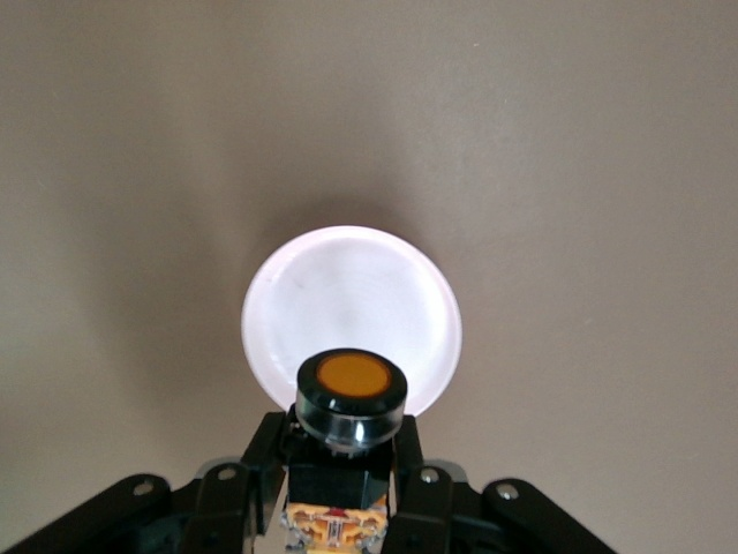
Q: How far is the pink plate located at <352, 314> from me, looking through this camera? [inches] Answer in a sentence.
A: Relative to the camera, the pink plate located at <352, 314> sits at a depth of 15.2 inches.
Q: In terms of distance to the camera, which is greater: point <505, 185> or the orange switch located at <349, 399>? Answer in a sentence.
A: Out of point <505, 185> and the orange switch located at <349, 399>, the one further from the camera is point <505, 185>.
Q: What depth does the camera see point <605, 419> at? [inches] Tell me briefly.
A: The distance from the camera to point <605, 419> is 15.4 inches.
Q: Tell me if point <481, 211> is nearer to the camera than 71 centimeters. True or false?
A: true
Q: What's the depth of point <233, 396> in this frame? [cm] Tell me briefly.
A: The camera is separated from point <233, 396> by 42.0 centimeters.
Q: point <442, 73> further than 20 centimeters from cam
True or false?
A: true
